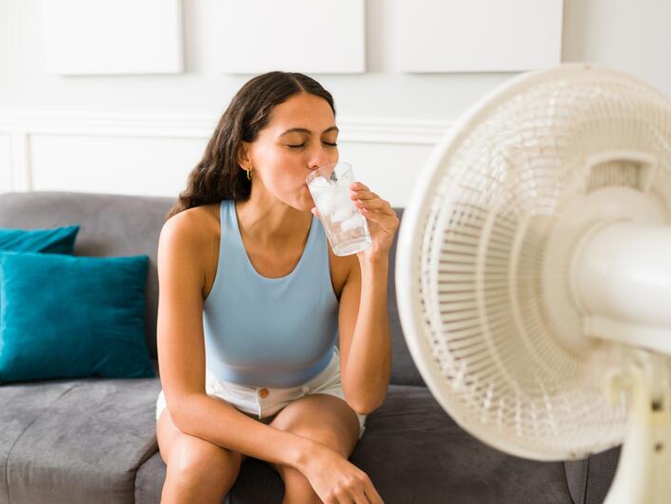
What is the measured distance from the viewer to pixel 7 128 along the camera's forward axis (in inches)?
117

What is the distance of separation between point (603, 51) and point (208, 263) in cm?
126

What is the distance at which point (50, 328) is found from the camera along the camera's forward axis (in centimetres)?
223

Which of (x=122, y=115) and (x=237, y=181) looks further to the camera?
(x=122, y=115)

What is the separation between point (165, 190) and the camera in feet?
9.29

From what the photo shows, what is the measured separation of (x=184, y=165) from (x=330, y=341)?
3.73ft

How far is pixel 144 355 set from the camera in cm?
231

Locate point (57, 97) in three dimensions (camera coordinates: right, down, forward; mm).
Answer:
(-943, -522, 2900)

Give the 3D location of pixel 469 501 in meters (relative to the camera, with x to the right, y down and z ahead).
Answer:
(0.26, 0.48, 1.68)

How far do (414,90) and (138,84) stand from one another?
92 cm

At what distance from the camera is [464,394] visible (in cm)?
79

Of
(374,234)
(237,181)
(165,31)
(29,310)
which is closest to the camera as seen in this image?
(374,234)

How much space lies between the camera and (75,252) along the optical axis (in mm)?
2498

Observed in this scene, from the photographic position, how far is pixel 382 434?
75.2 inches

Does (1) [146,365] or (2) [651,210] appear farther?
(1) [146,365]

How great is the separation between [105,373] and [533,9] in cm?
149

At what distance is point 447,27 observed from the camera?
2.41 m

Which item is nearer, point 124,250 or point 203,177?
point 203,177

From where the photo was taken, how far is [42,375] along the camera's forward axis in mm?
2225

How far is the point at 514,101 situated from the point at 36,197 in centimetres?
211

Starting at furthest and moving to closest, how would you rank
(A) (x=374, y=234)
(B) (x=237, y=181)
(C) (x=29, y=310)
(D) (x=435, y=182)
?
(C) (x=29, y=310)
(B) (x=237, y=181)
(A) (x=374, y=234)
(D) (x=435, y=182)

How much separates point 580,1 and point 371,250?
1.19 metres

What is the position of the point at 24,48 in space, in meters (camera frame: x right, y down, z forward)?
(-1.06, -0.69, 2.91)
